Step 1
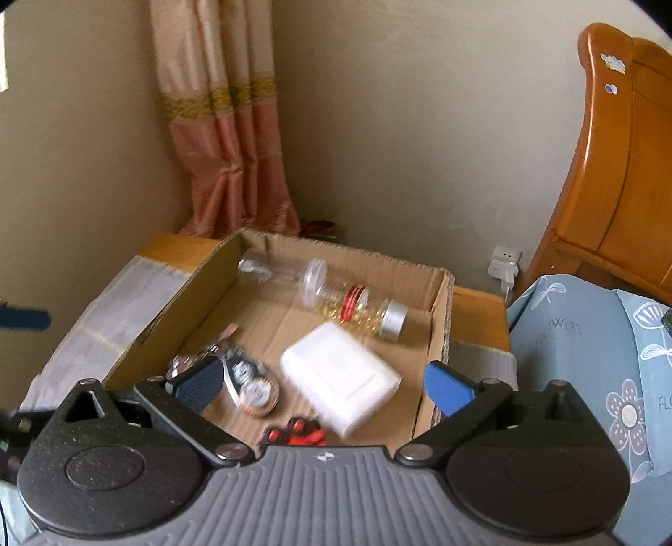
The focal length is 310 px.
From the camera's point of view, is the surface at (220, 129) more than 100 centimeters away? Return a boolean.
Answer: false
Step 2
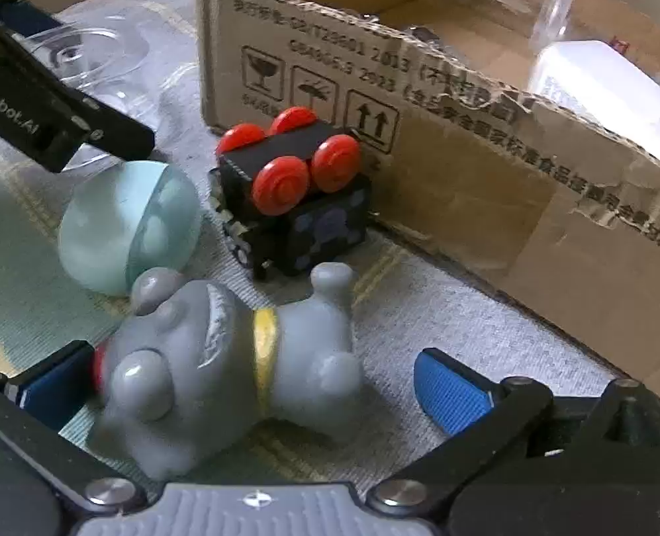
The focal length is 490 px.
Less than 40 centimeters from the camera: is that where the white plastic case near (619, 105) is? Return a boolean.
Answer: true
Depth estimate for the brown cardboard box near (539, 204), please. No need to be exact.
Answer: approx. 15 centimeters
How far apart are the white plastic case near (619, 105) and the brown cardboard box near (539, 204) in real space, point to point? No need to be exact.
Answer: approx. 9 centimeters
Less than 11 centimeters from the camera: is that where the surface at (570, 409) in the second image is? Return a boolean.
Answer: true
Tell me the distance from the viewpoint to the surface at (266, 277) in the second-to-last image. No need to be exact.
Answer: approx. 38 centimeters
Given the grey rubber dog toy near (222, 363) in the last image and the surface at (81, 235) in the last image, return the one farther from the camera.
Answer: the surface at (81, 235) in the last image
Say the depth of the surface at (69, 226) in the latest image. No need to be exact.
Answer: approx. 16 centimeters
